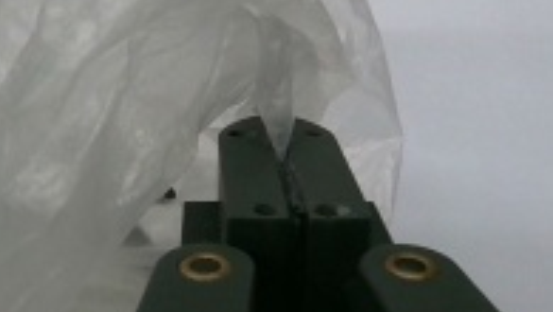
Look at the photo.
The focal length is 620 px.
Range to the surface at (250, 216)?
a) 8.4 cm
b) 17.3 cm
a
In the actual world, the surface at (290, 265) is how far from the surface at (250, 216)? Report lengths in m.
0.009 m
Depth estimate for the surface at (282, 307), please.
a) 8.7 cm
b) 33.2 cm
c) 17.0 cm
a
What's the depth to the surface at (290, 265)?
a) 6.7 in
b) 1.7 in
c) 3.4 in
c
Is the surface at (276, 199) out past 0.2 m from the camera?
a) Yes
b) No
b
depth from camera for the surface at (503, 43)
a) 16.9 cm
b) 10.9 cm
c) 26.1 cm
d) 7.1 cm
c
